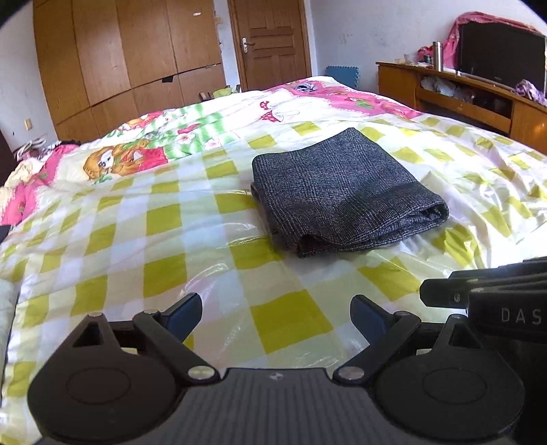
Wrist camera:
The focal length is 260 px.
What distance separates the bedspread at 171,240 from the camera, in centimetres?
31.2

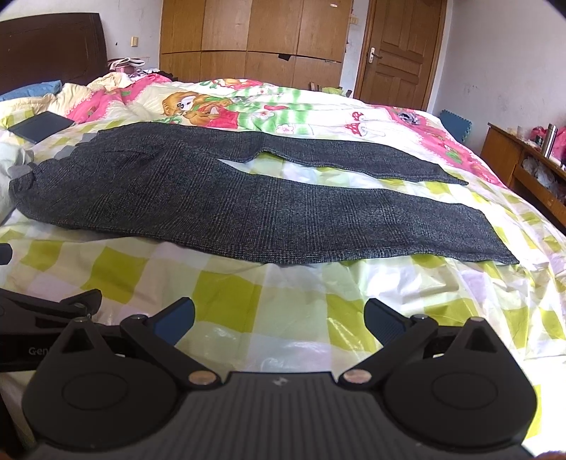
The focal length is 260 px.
What distance separates the surface at 125,248 from the camera, in centimetres?
23.8

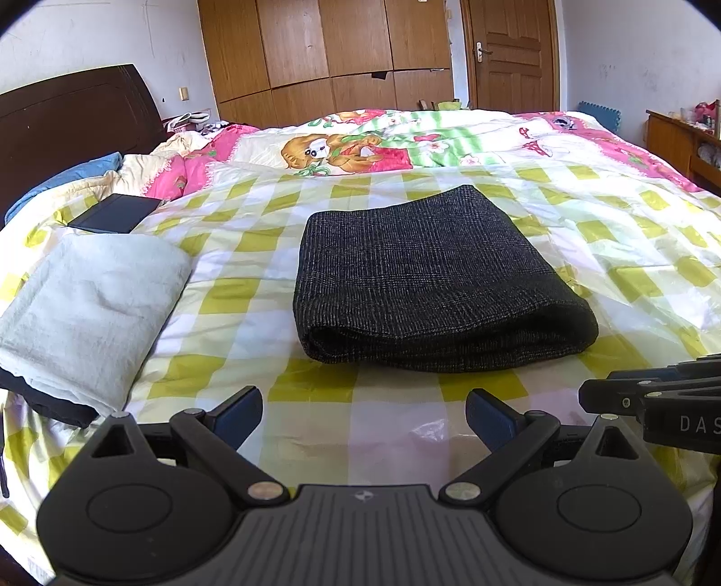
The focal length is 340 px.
What distance separates the checked bedspread at 253,307 from the camera, in centimetres?
30.5

